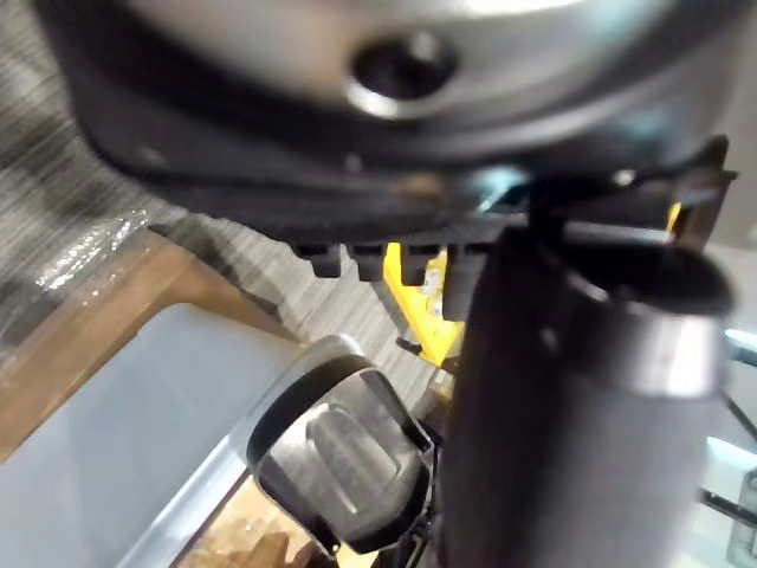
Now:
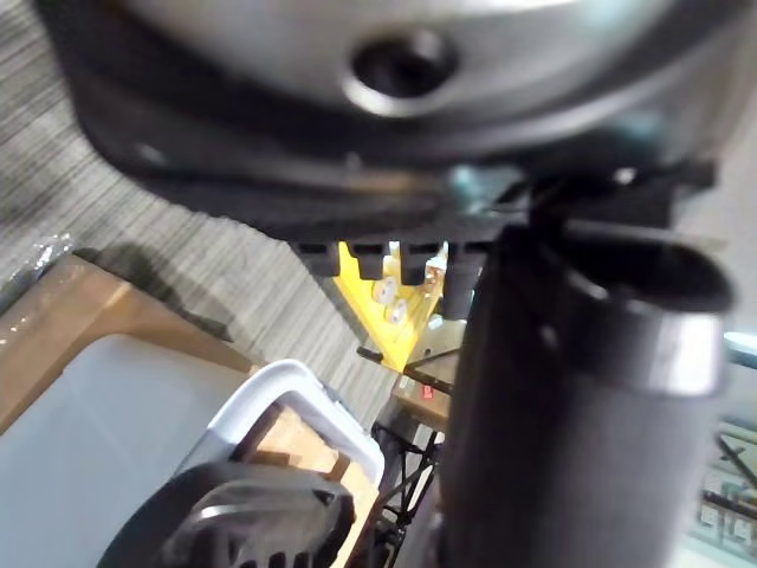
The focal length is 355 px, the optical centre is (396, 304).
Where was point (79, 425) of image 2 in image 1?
[151, 380]
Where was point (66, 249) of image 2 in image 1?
[143, 223]
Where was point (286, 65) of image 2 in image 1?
moved
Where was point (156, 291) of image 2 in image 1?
[219, 268]
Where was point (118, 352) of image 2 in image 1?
[186, 318]
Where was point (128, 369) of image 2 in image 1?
[195, 334]
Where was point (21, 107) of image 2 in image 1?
hidden
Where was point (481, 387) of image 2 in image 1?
on the gripper
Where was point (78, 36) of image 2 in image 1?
on the gripper
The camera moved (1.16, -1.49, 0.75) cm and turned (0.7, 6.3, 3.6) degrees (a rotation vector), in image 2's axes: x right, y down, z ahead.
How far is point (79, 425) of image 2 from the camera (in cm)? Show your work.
Same point in image 1: (151, 380)
Lens distortion: small
Without the rotation = (151, 380) rotated by (-0.7, -6.3, -3.6) degrees = (94, 409)
Disparity in y = 409 - 425 = -16 px
Pixels from centre = 409 - 304 = 105 px
Depth = (focal length * move down - pixels from centre * move ahead) / disparity = (355 * (-1.49) - 105 * 0.75) / (-16) = (-528.95 - 78.75) / (-16) = -607.7 / (-16) = 38.0 cm
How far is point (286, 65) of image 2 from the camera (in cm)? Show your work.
Same point in image 1: it moved, so can't triangulate
Estimated depth ~ 4.2 cm
